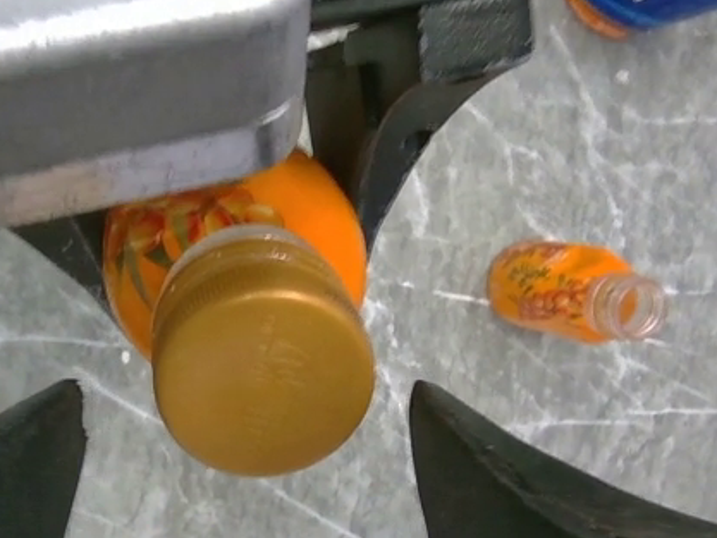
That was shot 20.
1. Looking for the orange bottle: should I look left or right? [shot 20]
Left.
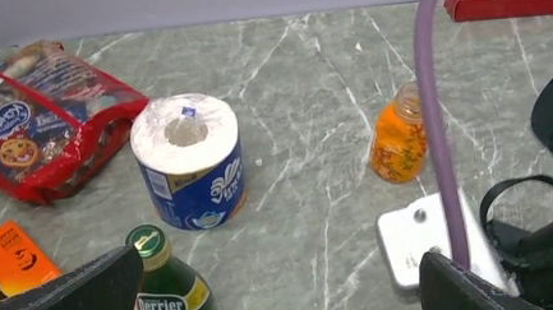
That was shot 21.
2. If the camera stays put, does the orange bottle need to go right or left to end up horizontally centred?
Left.
